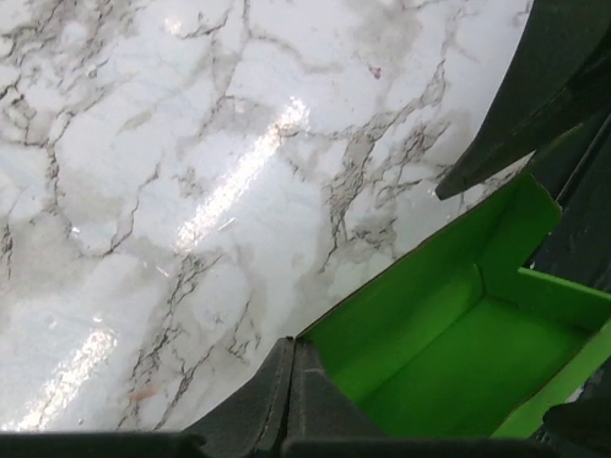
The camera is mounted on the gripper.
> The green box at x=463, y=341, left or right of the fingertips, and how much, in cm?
Close to 8.0 cm to the right.
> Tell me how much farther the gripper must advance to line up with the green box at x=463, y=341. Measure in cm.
The green box at x=463, y=341: 5.4 cm.
